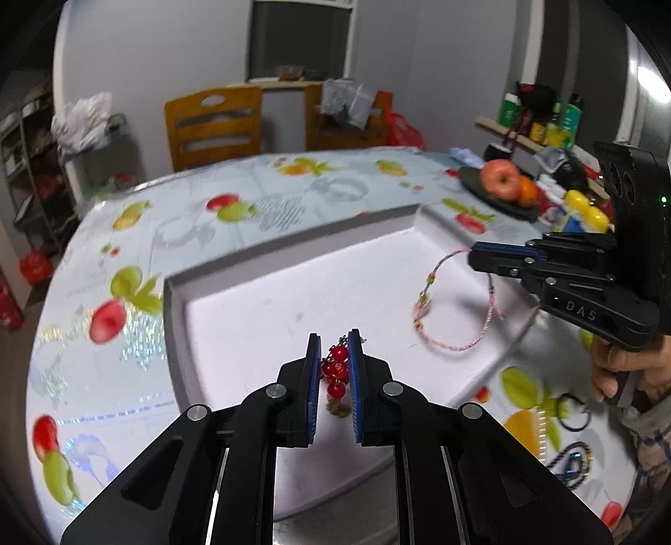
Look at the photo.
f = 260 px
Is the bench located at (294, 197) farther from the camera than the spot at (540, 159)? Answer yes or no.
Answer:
no
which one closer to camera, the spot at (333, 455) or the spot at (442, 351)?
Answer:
spot at (333, 455)
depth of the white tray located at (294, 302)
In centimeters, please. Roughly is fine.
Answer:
22
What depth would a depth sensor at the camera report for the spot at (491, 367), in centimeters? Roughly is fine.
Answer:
18
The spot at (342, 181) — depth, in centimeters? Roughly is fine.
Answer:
42
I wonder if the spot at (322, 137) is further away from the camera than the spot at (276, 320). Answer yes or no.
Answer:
yes
